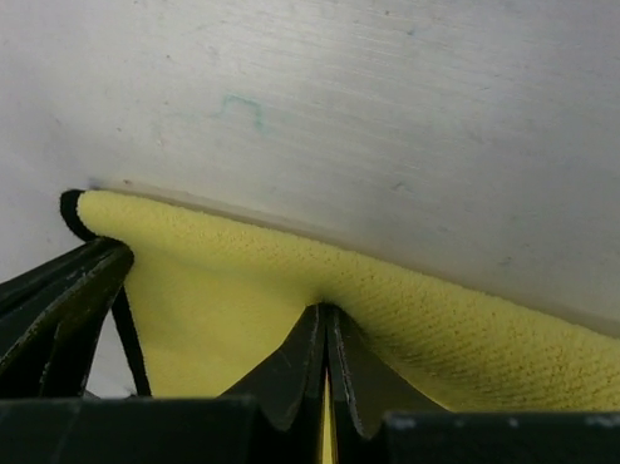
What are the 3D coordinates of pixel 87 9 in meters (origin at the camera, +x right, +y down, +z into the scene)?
(-0.062, -0.062, 0.142)

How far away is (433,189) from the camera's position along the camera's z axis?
11.2 cm

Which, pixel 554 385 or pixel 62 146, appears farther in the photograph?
pixel 62 146

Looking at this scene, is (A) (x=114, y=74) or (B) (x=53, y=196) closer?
(A) (x=114, y=74)

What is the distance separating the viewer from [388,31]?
99 millimetres

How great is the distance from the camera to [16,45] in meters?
0.168

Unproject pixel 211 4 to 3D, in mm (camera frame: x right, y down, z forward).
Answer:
(-23, -53, 119)

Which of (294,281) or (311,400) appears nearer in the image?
(311,400)

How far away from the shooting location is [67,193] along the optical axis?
19.2 centimetres

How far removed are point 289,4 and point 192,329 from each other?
12.4cm

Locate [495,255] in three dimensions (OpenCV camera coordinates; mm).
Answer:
(42, 5, 111)

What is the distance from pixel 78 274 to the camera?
17.2cm

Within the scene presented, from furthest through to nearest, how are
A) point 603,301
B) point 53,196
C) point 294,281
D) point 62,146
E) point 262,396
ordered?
point 53,196, point 62,146, point 294,281, point 603,301, point 262,396

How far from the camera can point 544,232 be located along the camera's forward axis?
0.102 meters

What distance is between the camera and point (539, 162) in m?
0.096

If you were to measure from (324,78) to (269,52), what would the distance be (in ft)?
0.050

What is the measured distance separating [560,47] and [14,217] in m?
0.241

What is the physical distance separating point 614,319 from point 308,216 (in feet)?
0.256

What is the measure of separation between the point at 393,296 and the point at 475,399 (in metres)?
0.035

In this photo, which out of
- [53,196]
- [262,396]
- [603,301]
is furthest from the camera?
[53,196]

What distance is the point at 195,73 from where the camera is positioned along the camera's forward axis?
0.434 feet

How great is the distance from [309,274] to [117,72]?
0.268ft

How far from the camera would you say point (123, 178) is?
0.174m
